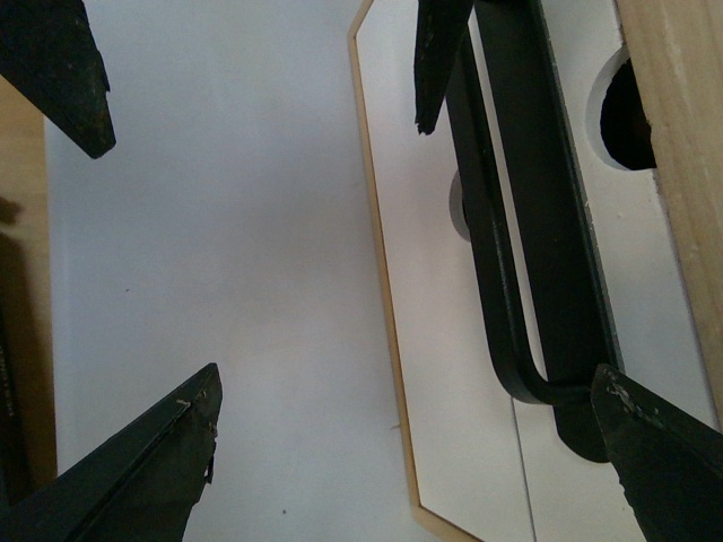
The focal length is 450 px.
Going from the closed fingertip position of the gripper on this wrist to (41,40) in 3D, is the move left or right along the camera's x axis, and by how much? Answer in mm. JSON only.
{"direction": "left", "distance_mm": 68}

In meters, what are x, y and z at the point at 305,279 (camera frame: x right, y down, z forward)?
(-0.037, 0.002, 0.291)

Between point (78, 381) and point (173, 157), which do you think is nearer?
point (78, 381)

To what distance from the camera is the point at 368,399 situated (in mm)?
291

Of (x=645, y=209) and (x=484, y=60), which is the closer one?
(x=645, y=209)

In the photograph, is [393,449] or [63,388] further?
[393,449]

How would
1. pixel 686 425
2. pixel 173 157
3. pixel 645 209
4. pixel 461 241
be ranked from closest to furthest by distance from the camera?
pixel 686 425 → pixel 645 209 → pixel 461 241 → pixel 173 157

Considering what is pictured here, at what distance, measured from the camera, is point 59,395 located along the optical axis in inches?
9.03

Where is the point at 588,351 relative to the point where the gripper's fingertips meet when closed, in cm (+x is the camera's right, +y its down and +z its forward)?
(6.6, 0.2, 4.5)

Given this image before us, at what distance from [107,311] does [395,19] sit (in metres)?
0.238

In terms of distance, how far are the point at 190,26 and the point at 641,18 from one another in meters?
0.271

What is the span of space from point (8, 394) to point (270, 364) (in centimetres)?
73.1

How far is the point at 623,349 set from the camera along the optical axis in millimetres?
142

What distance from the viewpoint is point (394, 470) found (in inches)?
11.35

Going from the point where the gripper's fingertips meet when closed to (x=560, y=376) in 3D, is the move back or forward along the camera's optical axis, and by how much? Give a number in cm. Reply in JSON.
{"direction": "forward", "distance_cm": 5.0}

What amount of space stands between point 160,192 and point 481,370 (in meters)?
0.208

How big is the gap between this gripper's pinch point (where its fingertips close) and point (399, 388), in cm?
20.0

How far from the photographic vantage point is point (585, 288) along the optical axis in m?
0.148

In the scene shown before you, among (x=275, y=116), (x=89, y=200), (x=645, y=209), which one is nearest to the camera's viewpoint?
(x=645, y=209)

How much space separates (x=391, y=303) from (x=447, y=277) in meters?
0.072

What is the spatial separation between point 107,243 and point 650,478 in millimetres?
265

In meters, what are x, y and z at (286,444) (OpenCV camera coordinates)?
(-0.045, 0.100, 0.266)

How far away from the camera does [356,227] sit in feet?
1.027

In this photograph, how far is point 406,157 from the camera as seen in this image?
268mm

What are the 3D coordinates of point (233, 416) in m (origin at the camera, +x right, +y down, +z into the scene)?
(-0.074, 0.081, 0.258)

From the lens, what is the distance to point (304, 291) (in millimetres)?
289

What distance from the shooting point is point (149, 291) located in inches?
10.04
